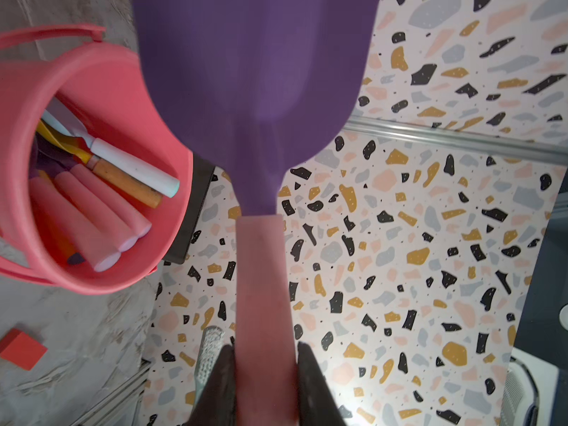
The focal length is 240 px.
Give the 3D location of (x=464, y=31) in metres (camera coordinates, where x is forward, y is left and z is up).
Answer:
(0.390, -0.268, 0.254)

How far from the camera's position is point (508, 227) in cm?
66.9

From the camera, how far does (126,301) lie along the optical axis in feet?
1.642

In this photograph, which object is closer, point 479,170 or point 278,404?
point 278,404

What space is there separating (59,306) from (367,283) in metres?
0.663

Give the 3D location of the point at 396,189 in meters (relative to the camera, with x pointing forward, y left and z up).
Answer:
(0.683, -0.305, 0.059)

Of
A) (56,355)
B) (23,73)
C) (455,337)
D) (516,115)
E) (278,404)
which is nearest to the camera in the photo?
(278,404)

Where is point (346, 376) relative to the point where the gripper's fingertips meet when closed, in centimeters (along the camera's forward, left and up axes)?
(54.8, -17.1, -35.7)

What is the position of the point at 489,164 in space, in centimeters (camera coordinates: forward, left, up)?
(67.9, -53.8, 12.0)

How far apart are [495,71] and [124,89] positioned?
577mm

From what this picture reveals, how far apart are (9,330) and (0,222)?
0.257 metres

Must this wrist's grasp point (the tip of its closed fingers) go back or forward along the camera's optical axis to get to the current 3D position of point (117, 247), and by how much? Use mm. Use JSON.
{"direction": "forward", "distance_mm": 152}

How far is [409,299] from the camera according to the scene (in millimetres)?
663

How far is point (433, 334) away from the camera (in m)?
0.655

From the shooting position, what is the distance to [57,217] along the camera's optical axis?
21.3 cm

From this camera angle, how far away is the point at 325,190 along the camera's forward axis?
27.00 inches

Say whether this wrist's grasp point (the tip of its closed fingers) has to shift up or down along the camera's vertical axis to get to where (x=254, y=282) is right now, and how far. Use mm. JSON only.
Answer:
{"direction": "up", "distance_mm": 32}

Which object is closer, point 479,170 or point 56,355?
point 56,355

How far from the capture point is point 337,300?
66.0cm

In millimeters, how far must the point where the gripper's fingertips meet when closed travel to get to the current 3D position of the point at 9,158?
174

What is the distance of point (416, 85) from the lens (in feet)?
1.685

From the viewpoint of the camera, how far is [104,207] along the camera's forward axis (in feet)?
0.835

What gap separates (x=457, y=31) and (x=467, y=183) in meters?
0.407

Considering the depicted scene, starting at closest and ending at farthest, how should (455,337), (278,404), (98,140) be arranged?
1. (278,404)
2. (98,140)
3. (455,337)

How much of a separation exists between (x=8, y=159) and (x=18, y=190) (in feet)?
0.055

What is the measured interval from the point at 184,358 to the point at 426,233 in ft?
2.433

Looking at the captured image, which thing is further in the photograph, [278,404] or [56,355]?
[56,355]
